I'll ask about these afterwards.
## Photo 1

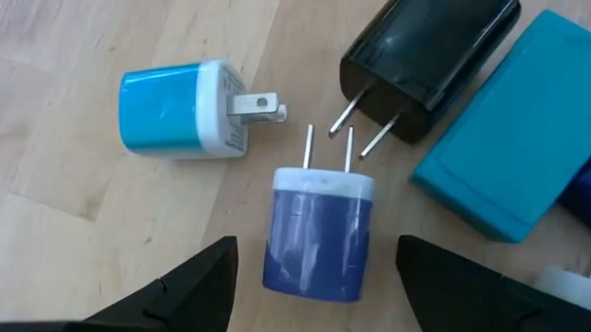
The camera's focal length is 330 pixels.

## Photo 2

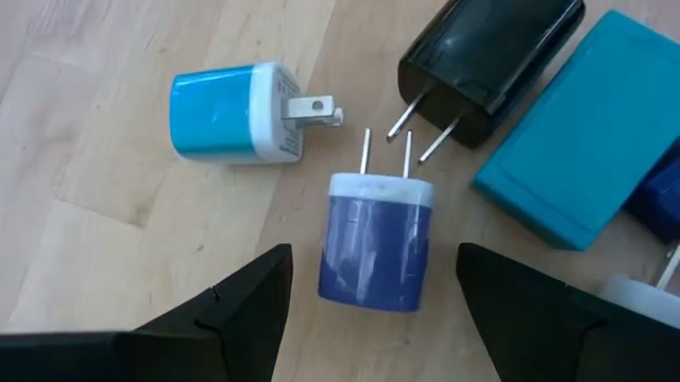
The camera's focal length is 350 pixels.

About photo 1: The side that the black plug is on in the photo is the right.
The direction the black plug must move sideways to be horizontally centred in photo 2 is left.
